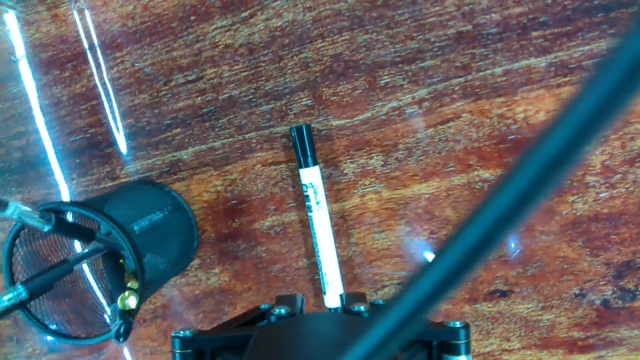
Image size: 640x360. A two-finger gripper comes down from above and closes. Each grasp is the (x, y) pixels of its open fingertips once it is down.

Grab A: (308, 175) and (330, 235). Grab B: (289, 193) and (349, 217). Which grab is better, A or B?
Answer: B

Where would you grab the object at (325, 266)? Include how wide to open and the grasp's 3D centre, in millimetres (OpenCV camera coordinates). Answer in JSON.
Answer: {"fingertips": [[296, 216], [344, 209]], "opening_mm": 37, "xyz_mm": [-3, 20, 343]}

